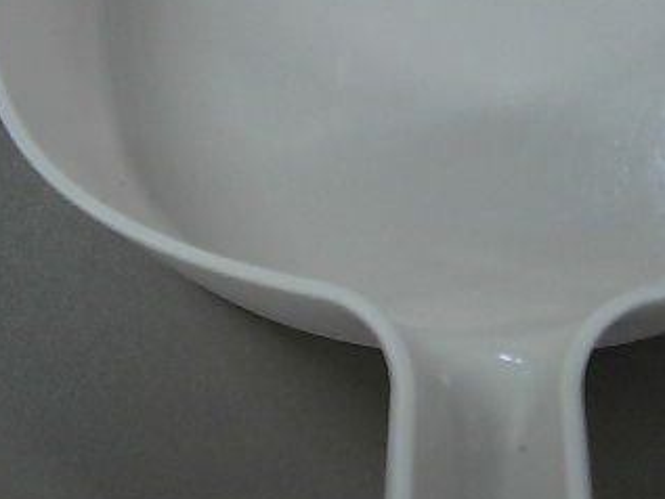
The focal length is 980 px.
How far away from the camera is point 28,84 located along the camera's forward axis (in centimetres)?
21.9

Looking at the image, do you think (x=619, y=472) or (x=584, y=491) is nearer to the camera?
(x=584, y=491)

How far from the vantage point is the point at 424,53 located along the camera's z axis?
25.3 centimetres

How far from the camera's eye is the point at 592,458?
0.213 meters

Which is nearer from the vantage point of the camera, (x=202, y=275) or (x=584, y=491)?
(x=584, y=491)

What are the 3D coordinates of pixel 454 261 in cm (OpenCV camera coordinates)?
(2.9, 0.3, 23.2)

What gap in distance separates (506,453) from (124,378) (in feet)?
0.343

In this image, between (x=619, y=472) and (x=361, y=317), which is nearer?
(x=361, y=317)

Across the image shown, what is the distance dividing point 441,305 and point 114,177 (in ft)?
0.283

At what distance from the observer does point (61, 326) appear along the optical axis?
238 mm

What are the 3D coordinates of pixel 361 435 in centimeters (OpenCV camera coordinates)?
(0.7, 4.2, 22.1)

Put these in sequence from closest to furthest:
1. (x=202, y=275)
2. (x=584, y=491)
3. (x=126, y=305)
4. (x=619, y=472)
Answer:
(x=584, y=491) → (x=202, y=275) → (x=619, y=472) → (x=126, y=305)

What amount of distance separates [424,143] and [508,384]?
9.1 centimetres

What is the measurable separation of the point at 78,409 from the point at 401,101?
10.9 cm

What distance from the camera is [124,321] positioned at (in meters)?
0.237

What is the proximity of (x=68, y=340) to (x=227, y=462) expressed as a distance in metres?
0.050

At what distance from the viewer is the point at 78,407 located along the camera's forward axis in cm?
23.1

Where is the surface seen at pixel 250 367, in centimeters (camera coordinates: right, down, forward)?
(-1.9, 2.8, 22.9)

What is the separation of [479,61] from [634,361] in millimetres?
86

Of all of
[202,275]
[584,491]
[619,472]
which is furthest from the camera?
[619,472]

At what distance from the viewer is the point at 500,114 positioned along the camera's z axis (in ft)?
0.803

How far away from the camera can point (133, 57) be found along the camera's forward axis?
260mm

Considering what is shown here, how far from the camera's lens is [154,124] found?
25.3 centimetres
